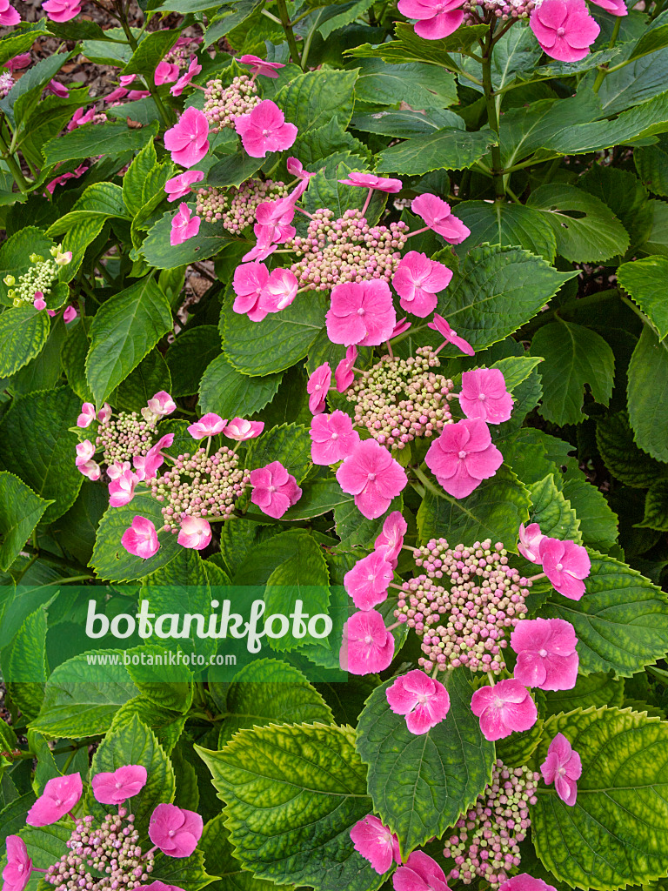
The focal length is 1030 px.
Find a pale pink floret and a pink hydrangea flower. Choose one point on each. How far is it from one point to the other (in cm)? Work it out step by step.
Pale pink floret: pixel (463, 456), depth ≈ 55.3 cm
Pink hydrangea flower: pixel (371, 478), depth ≈ 55.2 cm
Gap in the image plane ≈ 5.0 cm
Depth gap = 55.3 − 55.2 = 0.1 cm
Distance = √(gap in the image plane² + depth gap²) = √(5.0² + 0.1²) = 5.0 cm
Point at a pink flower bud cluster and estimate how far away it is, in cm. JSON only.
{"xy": [462, 604], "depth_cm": 52.4}
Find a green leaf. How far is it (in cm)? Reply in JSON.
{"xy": [423, 765], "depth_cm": 52.3}
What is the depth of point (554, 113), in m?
0.744
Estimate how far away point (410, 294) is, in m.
0.592
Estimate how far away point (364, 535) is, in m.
0.592
